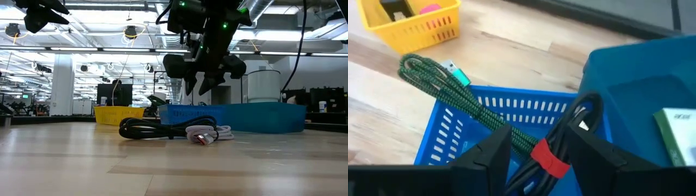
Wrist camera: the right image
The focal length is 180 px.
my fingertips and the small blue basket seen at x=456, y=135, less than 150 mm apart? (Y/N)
Y

